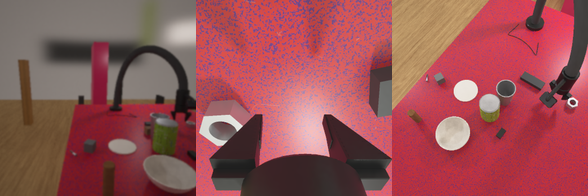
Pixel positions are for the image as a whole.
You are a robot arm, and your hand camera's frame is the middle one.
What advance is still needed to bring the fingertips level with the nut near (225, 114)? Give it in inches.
0.6
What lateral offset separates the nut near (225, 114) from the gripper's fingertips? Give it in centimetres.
5.4 to the left
